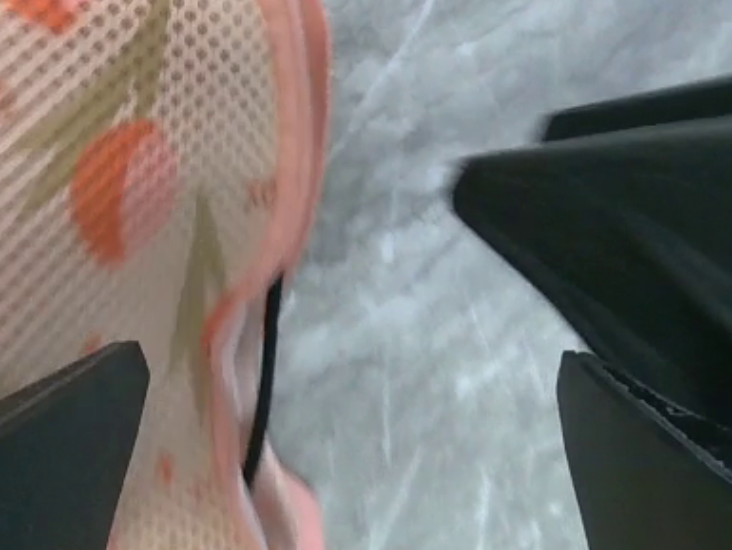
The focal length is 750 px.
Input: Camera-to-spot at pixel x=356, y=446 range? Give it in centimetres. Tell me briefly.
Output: Roughly 25.0 cm.
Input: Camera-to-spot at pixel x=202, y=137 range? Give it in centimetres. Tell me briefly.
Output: Roughly 15.6 cm.
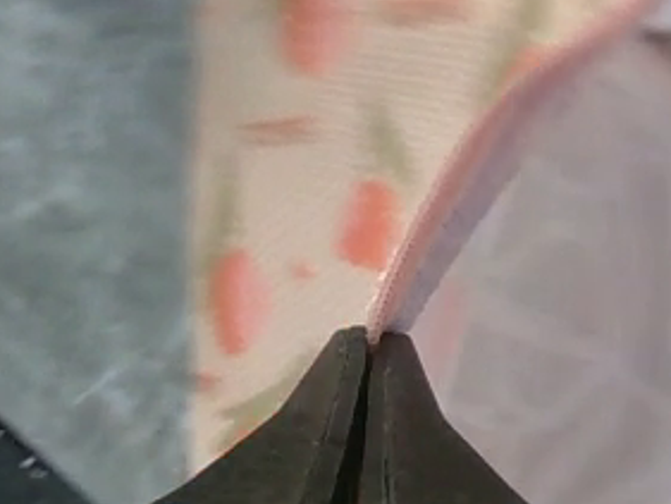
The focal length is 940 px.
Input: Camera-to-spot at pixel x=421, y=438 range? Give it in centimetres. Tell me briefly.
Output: Roughly 9.7 cm.
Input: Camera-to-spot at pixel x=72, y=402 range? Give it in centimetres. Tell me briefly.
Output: Roughly 36.0 cm.
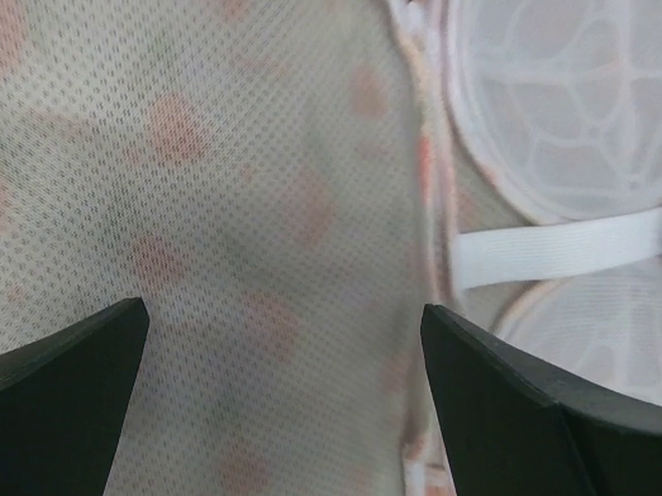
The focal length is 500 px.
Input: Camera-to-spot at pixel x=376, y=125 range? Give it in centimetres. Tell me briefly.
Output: Roughly 19.3 cm.
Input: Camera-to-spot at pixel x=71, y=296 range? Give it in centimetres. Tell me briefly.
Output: Roughly 15.2 cm.
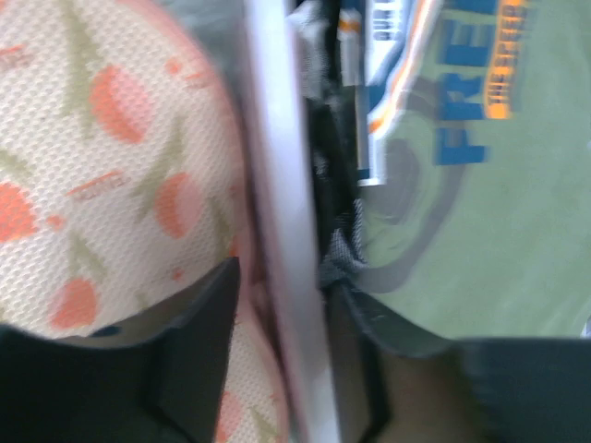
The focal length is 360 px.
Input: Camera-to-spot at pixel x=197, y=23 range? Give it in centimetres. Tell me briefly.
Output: Roughly 19.7 cm.
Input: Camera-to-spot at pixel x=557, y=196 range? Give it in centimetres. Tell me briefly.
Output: Roughly 19.4 cm.
